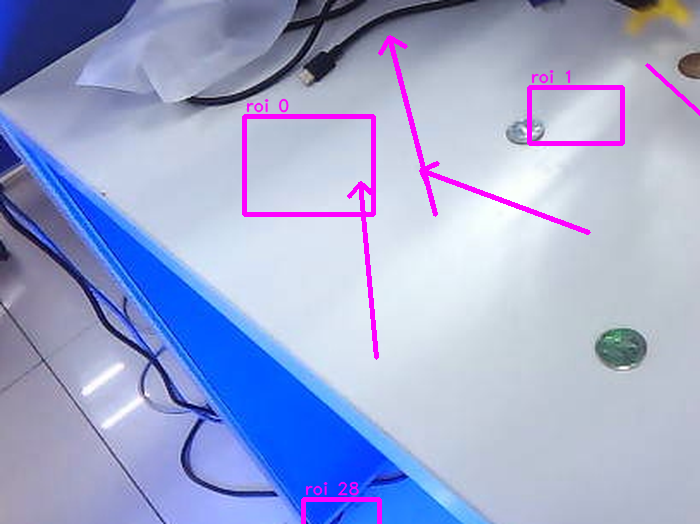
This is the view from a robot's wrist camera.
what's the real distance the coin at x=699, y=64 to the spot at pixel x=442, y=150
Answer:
about 13.6 cm
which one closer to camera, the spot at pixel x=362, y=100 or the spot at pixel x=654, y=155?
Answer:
the spot at pixel x=654, y=155
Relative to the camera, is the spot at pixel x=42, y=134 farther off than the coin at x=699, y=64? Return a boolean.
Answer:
true
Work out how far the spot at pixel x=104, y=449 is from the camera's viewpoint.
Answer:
about 130.1 cm
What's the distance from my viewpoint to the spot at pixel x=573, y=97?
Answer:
about 39.4 cm
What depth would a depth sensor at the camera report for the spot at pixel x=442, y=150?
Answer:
about 39.4 cm
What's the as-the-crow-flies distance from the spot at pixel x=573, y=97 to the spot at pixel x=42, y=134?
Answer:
about 32.5 cm
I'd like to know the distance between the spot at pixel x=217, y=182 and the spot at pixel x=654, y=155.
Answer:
about 22.4 cm
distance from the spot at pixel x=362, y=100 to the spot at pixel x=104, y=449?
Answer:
about 102.6 cm
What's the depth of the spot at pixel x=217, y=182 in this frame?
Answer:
about 42.6 cm
